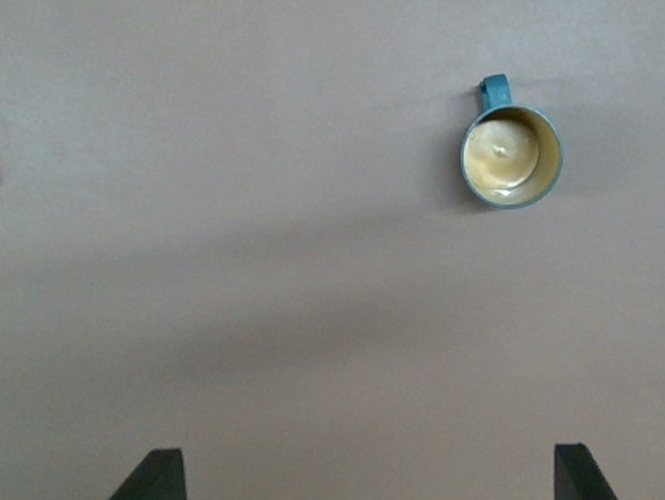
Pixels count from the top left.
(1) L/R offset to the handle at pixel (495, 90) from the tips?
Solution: Right by 8.2cm
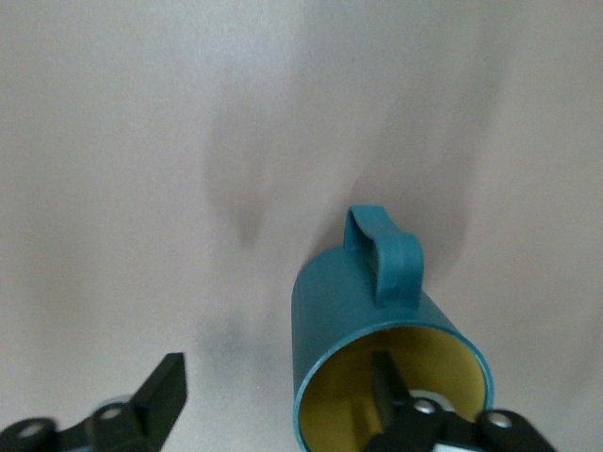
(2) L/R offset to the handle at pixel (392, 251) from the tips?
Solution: Right by 4.5cm
